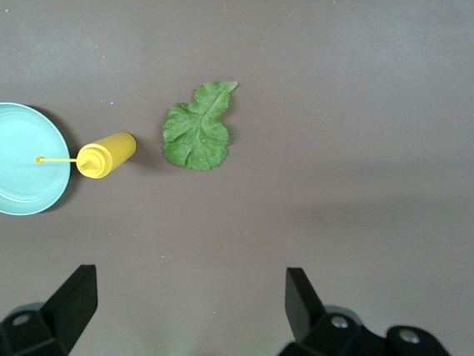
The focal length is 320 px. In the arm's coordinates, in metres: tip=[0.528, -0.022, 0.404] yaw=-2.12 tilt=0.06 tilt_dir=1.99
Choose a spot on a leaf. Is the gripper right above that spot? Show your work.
Leaf: at (195, 137)
Going straight down, the gripper lands at: (214, 153)
Error right in the picture ≈ -0.032 m
Error up in the picture ≈ 0.030 m
Picture right, in the arm's axes = (cos(yaw), sin(yaw)) = (cos(-2.12), sin(-2.12)) = (-0.522, -0.853)
Picture up, in the arm's axes = (-sin(yaw), cos(yaw)) = (0.853, -0.522)
Move = error right × picture right + error up × picture up = -0.032 × (-0.522, -0.853) + 0.030 × (0.853, -0.522) = (0.042, 0.012) m
Target = tip + move = (0.528, -0.022) + (0.042, 0.012) = (0.570, -0.010) m
Length of the move = √(0.042² + 0.012²) = 0.044 m
Lined up (within 0.02 m)? 0.044 ≥ 0.02, so no
